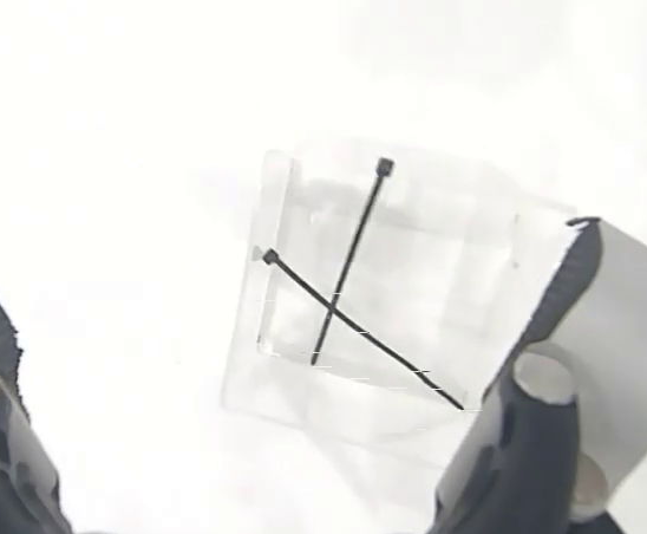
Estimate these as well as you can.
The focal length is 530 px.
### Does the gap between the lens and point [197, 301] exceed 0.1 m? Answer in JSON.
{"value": true}

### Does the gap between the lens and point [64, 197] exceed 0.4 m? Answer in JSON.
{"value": false}

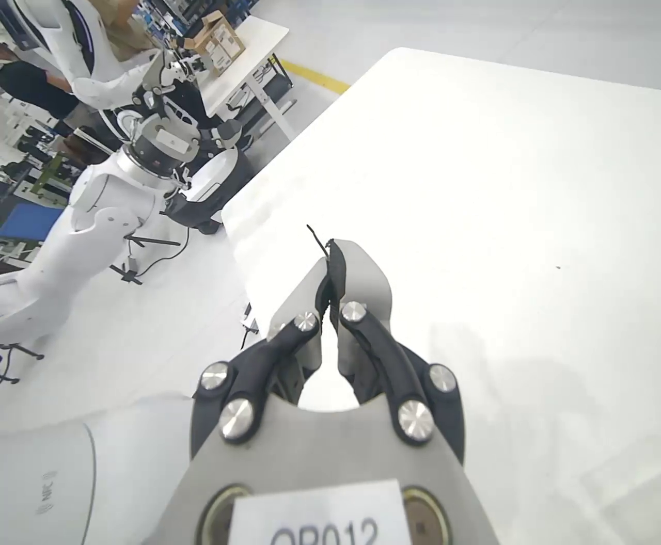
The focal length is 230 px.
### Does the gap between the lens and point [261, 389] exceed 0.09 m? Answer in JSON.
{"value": false}

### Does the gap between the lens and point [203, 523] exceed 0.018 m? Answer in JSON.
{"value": true}

